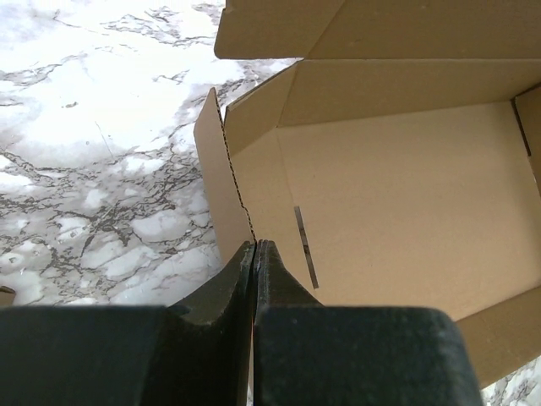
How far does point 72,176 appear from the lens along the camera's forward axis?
0.735 feet

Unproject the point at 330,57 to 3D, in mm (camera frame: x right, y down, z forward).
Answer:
(30, -81, 178)

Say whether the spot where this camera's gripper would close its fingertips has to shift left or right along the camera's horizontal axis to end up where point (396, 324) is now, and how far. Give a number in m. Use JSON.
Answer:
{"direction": "right", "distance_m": 0.019}

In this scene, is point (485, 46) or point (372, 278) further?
point (372, 278)

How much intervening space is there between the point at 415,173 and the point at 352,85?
0.373 ft

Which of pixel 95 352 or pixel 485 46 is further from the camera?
pixel 485 46

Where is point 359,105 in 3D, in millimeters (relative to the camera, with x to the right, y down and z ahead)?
(65, -77, 250)

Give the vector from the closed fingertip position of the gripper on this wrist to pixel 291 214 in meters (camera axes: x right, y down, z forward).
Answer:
(0.020, -0.013, 0.097)

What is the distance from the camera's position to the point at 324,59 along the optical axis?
0.178m

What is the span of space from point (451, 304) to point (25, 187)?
13.30 inches

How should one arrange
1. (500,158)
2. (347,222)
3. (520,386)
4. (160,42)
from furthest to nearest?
(520,386)
(500,158)
(160,42)
(347,222)

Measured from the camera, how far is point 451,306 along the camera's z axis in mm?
286

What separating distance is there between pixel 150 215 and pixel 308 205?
117 mm

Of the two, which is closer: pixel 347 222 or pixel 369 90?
pixel 369 90

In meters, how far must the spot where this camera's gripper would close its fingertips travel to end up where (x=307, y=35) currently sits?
0.101

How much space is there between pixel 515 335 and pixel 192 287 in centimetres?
25.8

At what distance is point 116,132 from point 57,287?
0.376ft

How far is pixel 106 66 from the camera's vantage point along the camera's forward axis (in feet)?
0.842

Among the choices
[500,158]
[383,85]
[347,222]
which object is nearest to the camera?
[383,85]

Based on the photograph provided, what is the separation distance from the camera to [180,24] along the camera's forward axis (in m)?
0.298

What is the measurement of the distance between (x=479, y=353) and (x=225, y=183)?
0.754ft

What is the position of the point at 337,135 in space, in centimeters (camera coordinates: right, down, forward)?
(5.2, -5.8, 26.7)

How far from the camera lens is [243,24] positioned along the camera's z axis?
13.6 cm

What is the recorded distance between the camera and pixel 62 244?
21.0 cm

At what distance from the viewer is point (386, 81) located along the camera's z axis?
0.222 meters

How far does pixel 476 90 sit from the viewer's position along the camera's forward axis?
0.283 meters

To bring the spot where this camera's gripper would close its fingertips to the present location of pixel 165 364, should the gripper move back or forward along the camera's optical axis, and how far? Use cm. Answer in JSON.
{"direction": "back", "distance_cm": 11.6}
